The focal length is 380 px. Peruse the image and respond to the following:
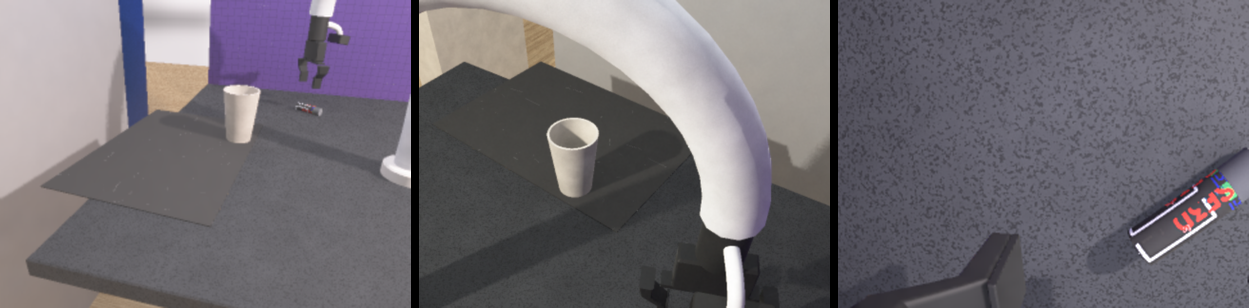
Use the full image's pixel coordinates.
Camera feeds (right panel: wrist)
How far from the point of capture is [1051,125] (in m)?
0.176

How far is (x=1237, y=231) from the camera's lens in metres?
0.179

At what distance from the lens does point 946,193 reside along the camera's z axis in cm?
19.3

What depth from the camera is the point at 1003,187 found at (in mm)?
188

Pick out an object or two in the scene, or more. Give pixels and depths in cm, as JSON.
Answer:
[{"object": "battery", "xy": [1199, 206], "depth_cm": 15.7}]

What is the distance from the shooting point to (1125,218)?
184 mm

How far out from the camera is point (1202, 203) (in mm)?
157

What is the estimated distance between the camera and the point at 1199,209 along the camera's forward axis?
0.157m

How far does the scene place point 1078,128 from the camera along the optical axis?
17.5cm
